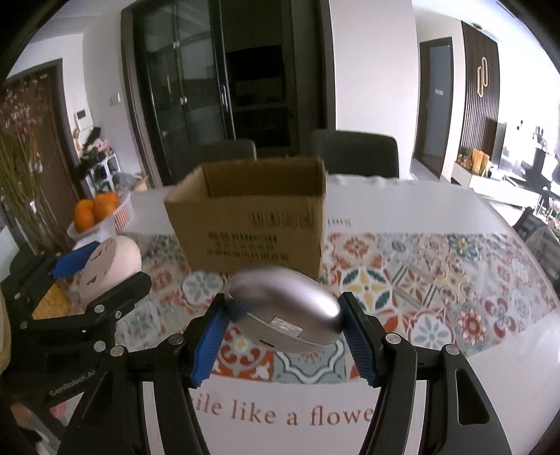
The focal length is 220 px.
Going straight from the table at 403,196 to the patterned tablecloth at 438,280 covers 0.313m.
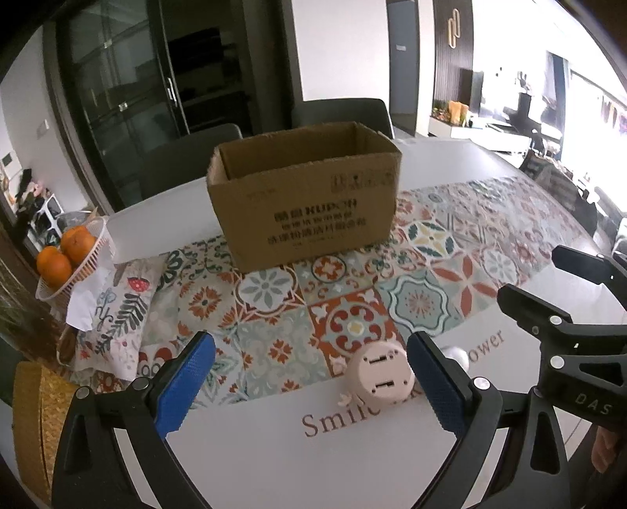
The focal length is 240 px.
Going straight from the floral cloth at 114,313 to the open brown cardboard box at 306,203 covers 0.300m.
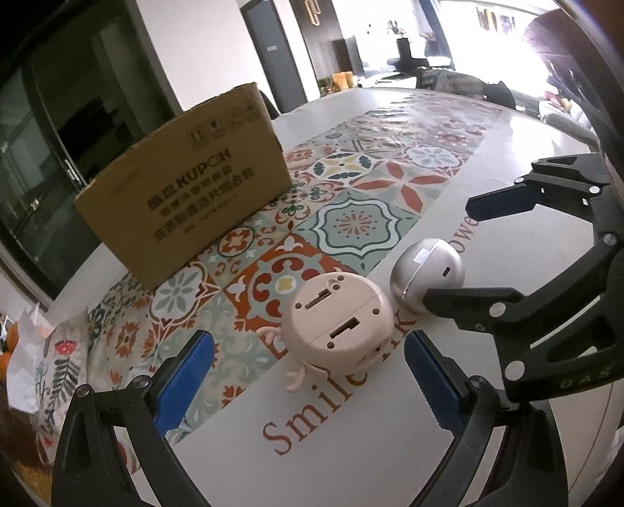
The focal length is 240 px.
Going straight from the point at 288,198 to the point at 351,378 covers 0.230m.
